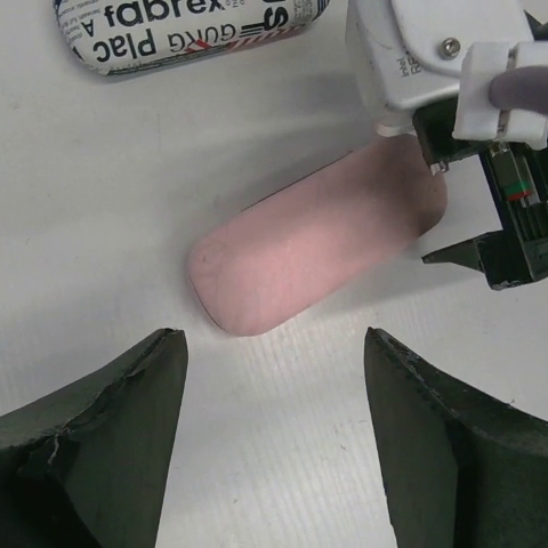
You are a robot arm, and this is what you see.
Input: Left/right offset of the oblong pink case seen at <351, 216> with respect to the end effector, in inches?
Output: 1.4 inches to the right.
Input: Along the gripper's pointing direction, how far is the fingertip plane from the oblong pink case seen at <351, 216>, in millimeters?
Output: 120 millimeters.
